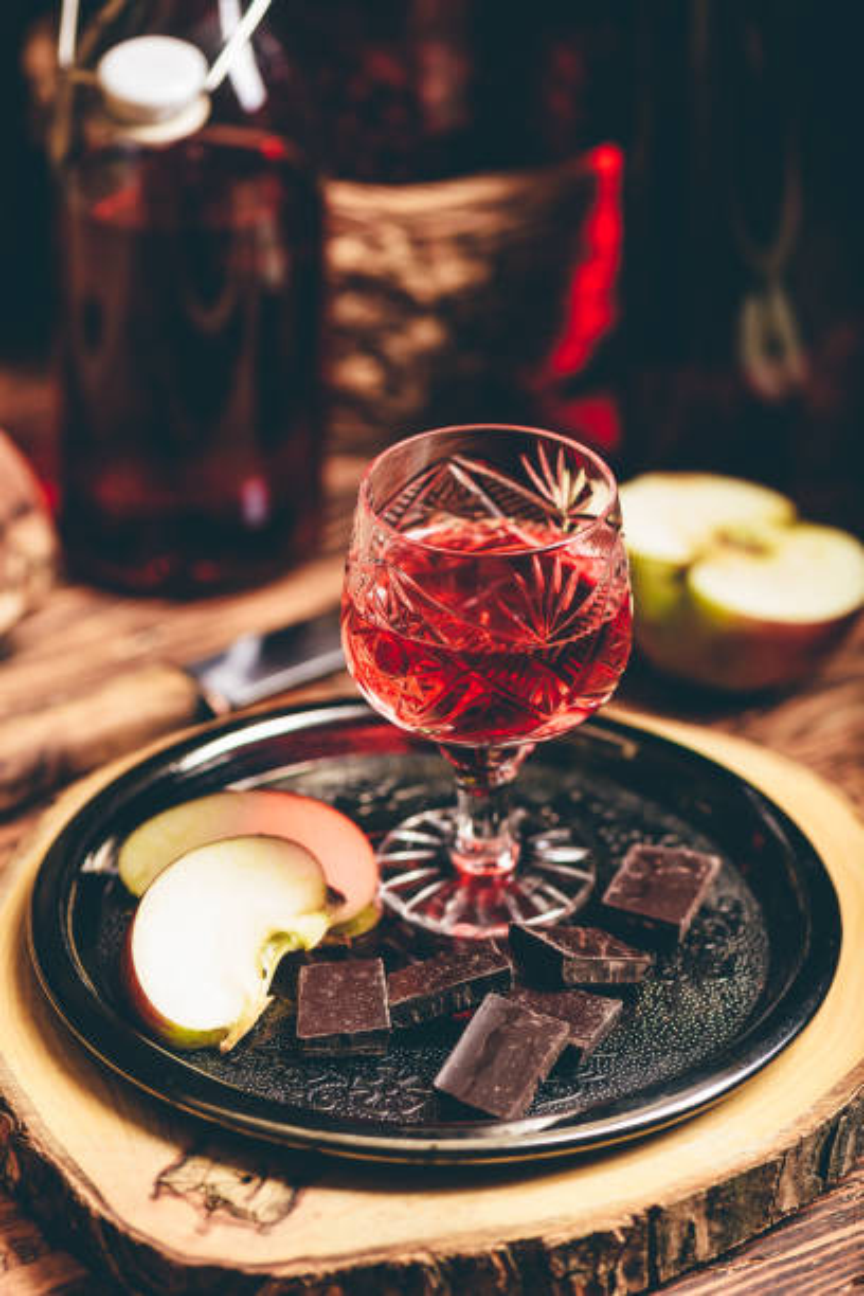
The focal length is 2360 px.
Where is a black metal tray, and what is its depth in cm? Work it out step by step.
Position in the image: (392, 1091)
Endpoints: (30, 939), (837, 945)
Apparent size = sqrt((837 - 30)^2 + (945 - 939)^2) = 807 px
True size: about 20.7 cm
Distance from the camera = focal length * true size / apparent size = 2360 * 20.7 / 807 = 60.5 cm
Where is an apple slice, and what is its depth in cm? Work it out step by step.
Position in the image: (265, 820)
Endpoints: (130, 833), (373, 854)
Apparent size = sqrt((373 - 130)^2 + (854 - 833)^2) = 244 px
True size: about 6.6 cm
Distance from the camera = focal length * true size / apparent size = 2360 * 6.6 / 244 = 63.8 cm
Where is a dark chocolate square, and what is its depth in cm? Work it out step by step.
Position in the image: (577, 956)
Endpoints: (511, 947), (651, 964)
Apparent size = sqrt((651 - 511)^2 + (964 - 947)^2) = 141 px
True size: about 3.5 cm
Distance from the camera = focal length * true size / apparent size = 2360 * 3.5 / 141 = 58.6 cm
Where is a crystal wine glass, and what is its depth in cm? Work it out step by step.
Position in the image: (488, 653)
Endpoints: (479, 932), (488, 428)
Apparent size = sqrt((488 - 479)^2 + (932 - 428)^2) = 504 px
True size: about 13.2 cm
Distance from the camera = focal length * true size / apparent size = 2360 * 13.2 / 504 = 61.8 cm
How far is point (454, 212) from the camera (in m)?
0.855
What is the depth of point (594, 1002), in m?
0.581
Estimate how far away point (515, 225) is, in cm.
86.5
